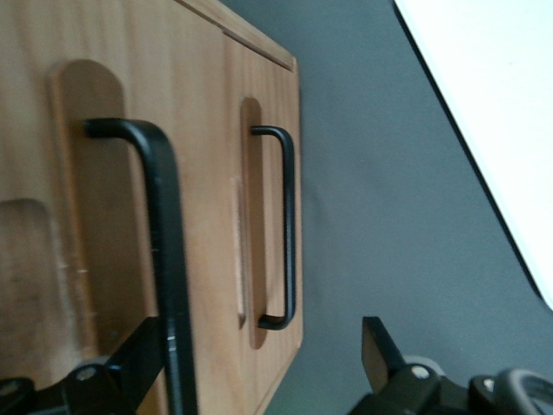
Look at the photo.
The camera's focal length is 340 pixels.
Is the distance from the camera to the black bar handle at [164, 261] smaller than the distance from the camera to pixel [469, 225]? yes
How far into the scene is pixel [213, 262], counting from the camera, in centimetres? 21.8
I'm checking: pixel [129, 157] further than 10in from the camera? no
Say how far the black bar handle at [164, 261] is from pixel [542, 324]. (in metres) 0.384
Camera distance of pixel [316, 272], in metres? 0.413
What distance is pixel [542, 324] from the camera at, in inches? 13.0
